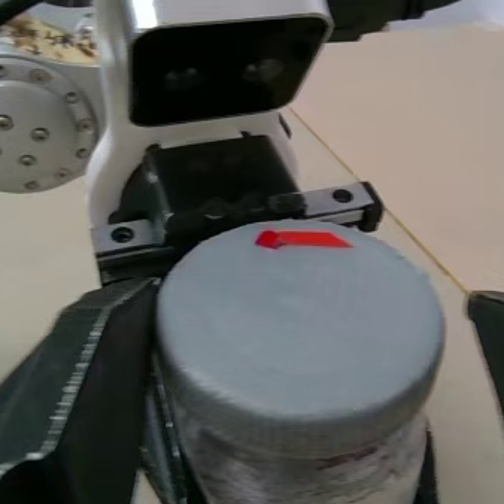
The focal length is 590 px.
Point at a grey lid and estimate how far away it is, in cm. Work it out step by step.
Location: (300, 351)
Opposite edges: (158, 339), (442, 339)
Span in pixels = 442 - 158 = 284 px
Real span ≈ 4.5 cm
Depth = focal length * real span / span in pixels = 590 * 4.5 / 284 = 9.3 cm
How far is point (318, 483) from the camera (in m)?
0.089
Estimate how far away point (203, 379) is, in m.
0.086
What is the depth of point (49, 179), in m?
0.215
